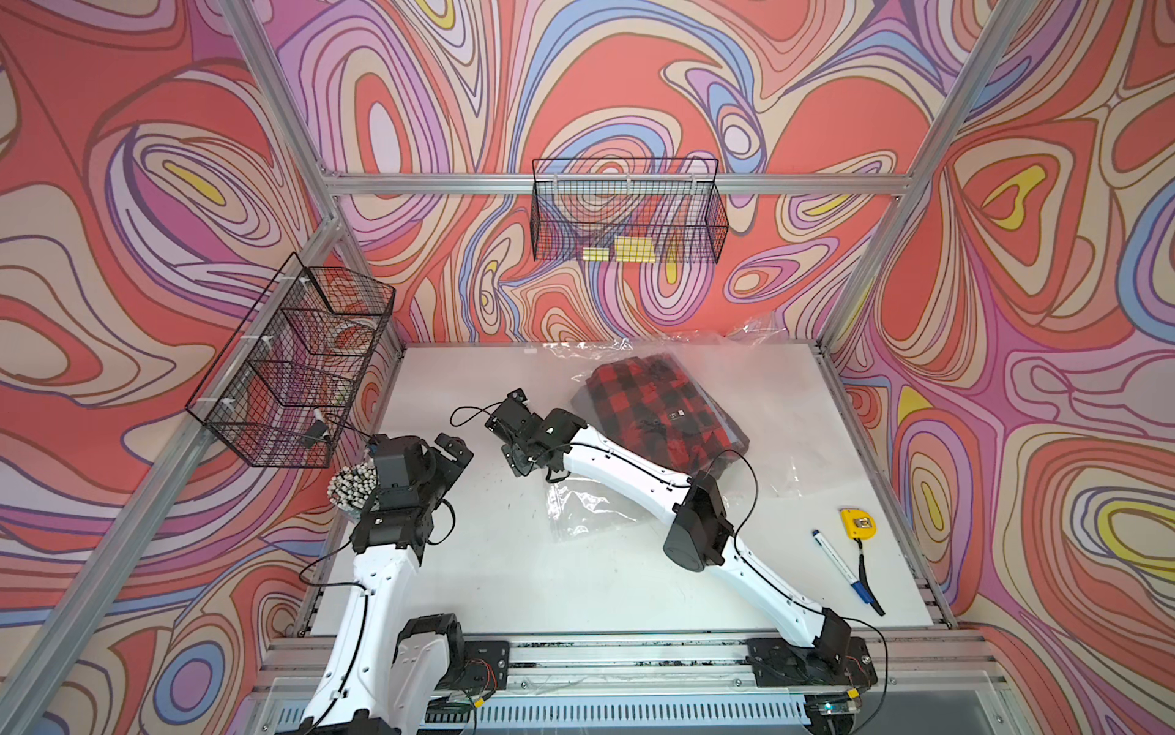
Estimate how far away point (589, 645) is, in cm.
78.1
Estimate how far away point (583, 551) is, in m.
0.879
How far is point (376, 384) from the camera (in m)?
1.170
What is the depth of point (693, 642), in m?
0.783
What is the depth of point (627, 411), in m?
0.983
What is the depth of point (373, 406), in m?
1.152
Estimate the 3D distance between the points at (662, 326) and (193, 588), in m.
1.067
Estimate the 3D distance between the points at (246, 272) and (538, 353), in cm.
58.0
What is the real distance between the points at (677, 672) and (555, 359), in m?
0.701
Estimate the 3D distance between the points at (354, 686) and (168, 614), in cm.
38.5
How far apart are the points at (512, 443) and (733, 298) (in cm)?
73.9
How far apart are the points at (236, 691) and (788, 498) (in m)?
1.030
